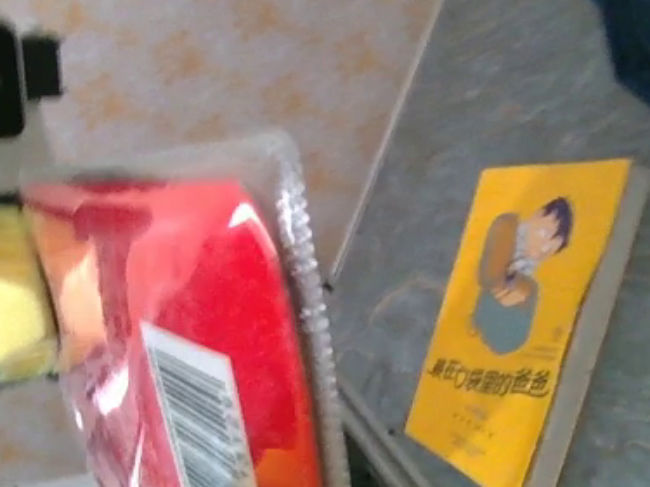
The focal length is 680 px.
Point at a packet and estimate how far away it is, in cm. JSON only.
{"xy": [177, 253], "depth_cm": 8.9}
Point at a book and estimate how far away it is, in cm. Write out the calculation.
Position in the image: (552, 227)
Opposite edges: (473, 480), (571, 164)
Size in the image = √((571 − 473)² + (480 − 164)²) = 331 px
Physical size ≈ 21.0 cm
Distance = focal length × physical size ÷ size in the image = 680 × 21.0 ÷ 331 = 43.1 cm
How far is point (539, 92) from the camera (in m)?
0.49
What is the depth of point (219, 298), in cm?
8.1
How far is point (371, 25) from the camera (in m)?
0.75
